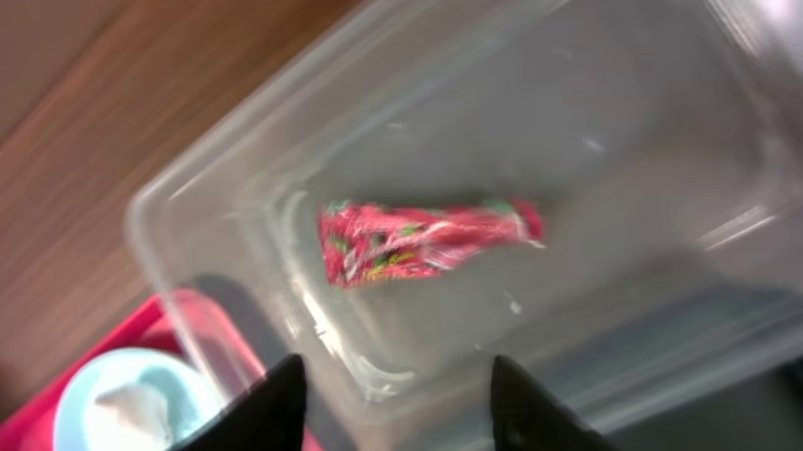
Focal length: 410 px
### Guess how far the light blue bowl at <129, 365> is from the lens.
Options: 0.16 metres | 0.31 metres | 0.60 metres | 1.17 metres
0.31 metres

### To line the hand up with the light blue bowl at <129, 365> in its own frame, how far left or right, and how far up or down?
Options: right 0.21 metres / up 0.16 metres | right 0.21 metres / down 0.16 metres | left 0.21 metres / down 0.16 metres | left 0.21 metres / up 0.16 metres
left 0.21 metres / down 0.16 metres

